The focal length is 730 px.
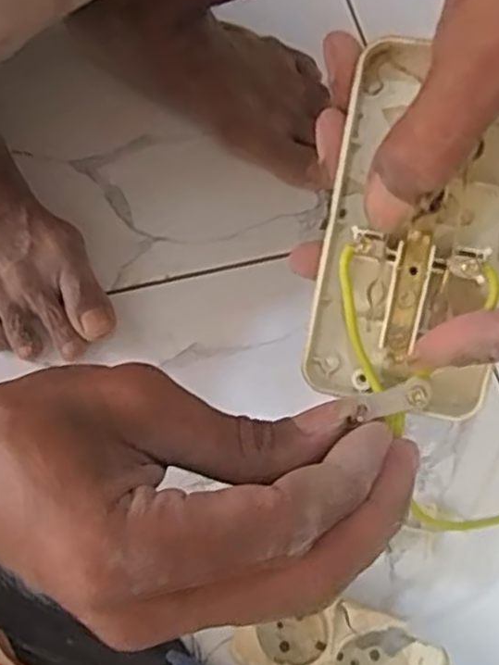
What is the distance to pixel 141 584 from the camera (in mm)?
167

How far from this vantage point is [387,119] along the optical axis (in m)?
0.227

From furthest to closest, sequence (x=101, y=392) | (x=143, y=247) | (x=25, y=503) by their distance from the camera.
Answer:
(x=143, y=247)
(x=101, y=392)
(x=25, y=503)

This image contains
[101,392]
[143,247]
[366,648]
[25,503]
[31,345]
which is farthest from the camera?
[143,247]

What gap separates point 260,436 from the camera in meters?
0.210

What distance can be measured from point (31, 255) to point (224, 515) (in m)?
0.341

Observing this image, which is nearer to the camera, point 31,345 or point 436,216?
point 436,216

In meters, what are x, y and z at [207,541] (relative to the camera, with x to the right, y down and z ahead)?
(-0.010, 0.050, 0.172)

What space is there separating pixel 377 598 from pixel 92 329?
0.237 meters

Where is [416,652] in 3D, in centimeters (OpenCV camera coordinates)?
(8.5, 16.3, 36.3)

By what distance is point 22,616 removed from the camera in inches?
14.85

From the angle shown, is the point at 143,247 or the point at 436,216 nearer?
the point at 436,216

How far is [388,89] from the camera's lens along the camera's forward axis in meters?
0.226

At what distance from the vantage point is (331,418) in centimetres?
21.4

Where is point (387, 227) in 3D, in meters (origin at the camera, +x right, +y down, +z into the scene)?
(0.039, -0.030, 0.212)

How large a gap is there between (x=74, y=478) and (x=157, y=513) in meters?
0.022

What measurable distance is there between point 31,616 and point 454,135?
1.068 feet

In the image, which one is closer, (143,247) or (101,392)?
(101,392)

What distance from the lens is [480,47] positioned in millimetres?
172

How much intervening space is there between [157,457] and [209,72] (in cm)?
38.0

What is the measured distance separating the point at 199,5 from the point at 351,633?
39.6 cm

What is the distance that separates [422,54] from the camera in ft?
0.724

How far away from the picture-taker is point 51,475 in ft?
0.574
